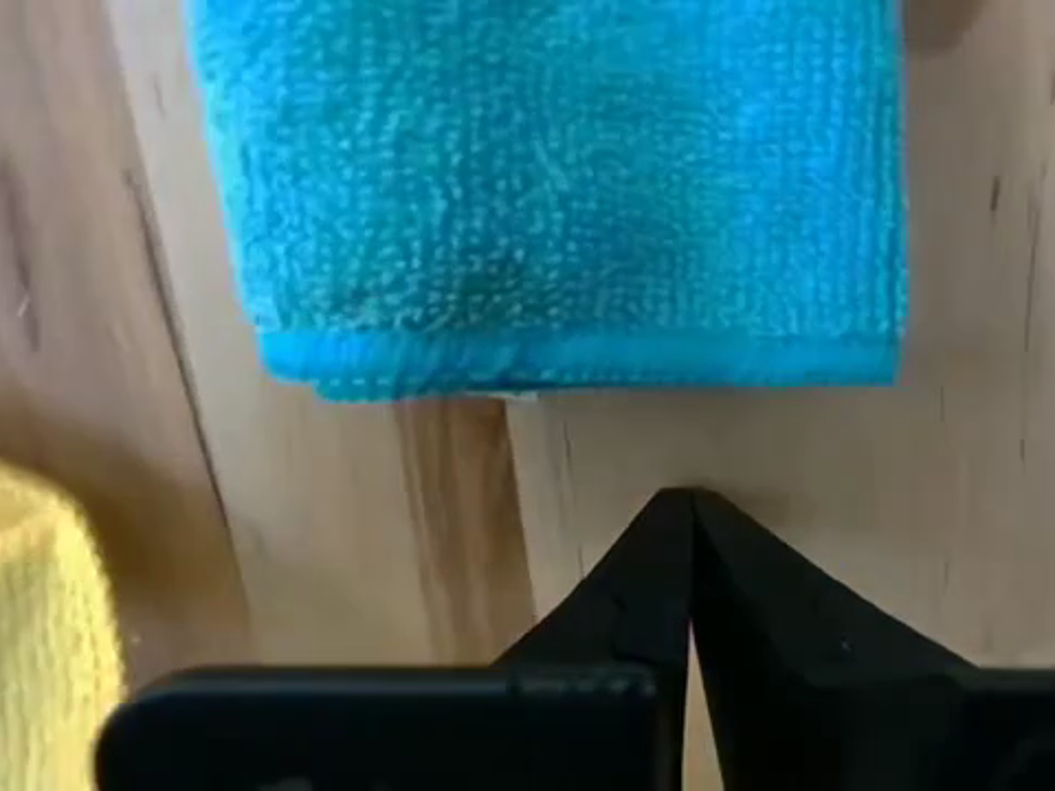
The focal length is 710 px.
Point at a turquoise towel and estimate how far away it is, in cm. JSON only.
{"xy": [568, 190], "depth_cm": 7.9}
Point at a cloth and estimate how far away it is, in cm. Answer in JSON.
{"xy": [20, 625], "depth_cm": 9.4}
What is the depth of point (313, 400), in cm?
10.0
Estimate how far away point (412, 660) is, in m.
0.11
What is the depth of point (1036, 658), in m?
0.11
